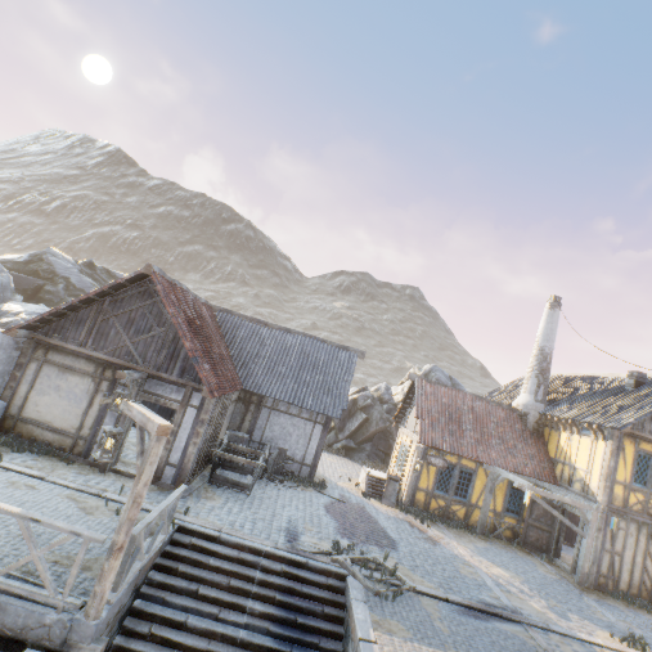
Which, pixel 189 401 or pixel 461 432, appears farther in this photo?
pixel 461 432

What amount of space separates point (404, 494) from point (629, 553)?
8.57 metres

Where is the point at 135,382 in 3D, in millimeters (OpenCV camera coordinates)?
(-5526, 1644, 12370)

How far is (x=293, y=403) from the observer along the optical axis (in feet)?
56.9

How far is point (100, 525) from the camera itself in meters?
9.40

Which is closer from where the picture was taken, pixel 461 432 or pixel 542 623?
pixel 542 623

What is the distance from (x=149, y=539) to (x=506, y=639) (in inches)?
333

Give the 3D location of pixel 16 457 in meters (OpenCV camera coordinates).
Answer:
(-8.24, 3.49, 11.55)

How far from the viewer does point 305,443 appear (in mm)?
18070

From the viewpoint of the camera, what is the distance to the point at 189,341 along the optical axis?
12303 millimetres

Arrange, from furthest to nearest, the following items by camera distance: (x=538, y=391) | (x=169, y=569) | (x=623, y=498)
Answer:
(x=538, y=391) > (x=623, y=498) > (x=169, y=569)

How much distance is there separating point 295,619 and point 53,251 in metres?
30.1

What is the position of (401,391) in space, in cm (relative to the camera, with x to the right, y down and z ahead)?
(529, 451, 2841)

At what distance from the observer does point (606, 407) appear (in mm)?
17328

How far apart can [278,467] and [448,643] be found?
9.74 metres

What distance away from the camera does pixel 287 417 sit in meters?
18.1

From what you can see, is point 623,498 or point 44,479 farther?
point 623,498

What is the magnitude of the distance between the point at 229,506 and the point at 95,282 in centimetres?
2471

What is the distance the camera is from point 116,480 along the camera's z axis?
12.0 metres

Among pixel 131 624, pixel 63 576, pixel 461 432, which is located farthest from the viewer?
pixel 461 432

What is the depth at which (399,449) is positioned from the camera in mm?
21442

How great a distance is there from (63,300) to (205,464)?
19349 millimetres

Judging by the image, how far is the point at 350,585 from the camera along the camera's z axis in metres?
10.1
